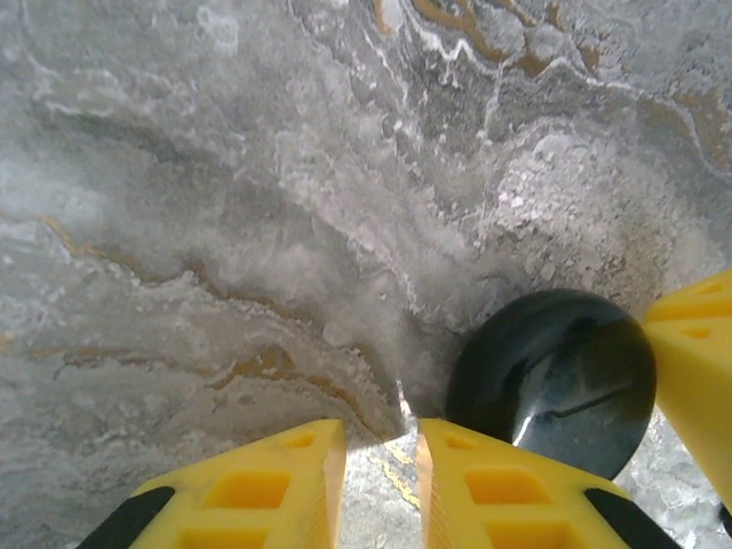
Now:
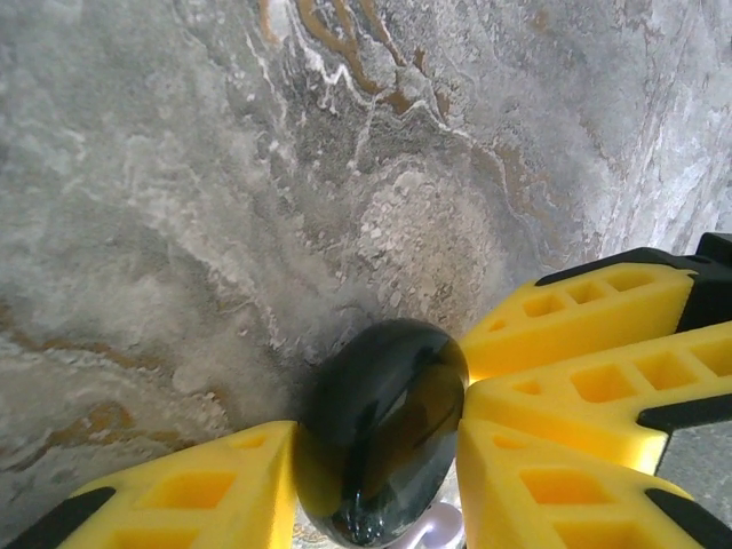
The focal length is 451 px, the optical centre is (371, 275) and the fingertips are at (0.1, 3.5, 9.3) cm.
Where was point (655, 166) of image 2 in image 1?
out of view
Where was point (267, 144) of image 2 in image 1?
[391, 125]
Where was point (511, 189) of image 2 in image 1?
[707, 142]
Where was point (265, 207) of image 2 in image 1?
[395, 182]
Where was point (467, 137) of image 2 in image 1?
[629, 89]
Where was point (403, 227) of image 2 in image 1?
[550, 194]
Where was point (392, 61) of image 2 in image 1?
[519, 24]
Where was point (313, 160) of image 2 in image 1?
[439, 134]
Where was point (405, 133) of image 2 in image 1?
[542, 95]
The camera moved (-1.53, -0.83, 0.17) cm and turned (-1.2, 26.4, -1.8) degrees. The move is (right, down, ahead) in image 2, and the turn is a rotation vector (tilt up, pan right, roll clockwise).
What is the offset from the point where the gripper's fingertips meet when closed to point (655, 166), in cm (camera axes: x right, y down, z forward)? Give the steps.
Match in image 1: out of view, so can't triangulate
Depth ~ 25.2 cm
Right of the camera ~ 16.1 cm
Down from the camera ~ -6.2 cm
Offset = (right, down, depth) - fingertips = (16.1, -6.2, 25.2) - (0.1, 3.5, 9.3) = (16.0, -9.7, 15.9) cm
If I closed now, would that point be between the fingertips? no
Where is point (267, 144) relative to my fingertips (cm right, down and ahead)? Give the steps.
Match in image 1: (391, 125)
Lens distortion: small
With the camera's turn undone = (391, 125) rotated by (1.2, -26.4, 1.8) degrees = (176, 97)
Shift in x = 176 - 267 = -91 px
Pixels from centre = 176 - 371 = -195 px
Depth = (focal length * move right - pixels from centre * move ahead) / shift = (451 * (-1.53) - (-195) * 0.17) / (-91) = (-690.03 - (-33.15)) / (-91) = -656.88 / (-91) = 7.2 cm
Right of the camera = (x - centre x) * depth / focal length = (267 - 371) * 7.2 / 451 = -1.7 cm
Down from the camera = (y - centre y) * depth / focal length = (144 - 275) * 7.2 / 451 = -2.1 cm
Offset = (right, down, depth) - fingertips = (-1.7, -2.1, 7.2) - (0.1, 3.5, 9.3) = (-1.8, -5.6, -2.1) cm
If I closed now, would that point be between the fingertips? no
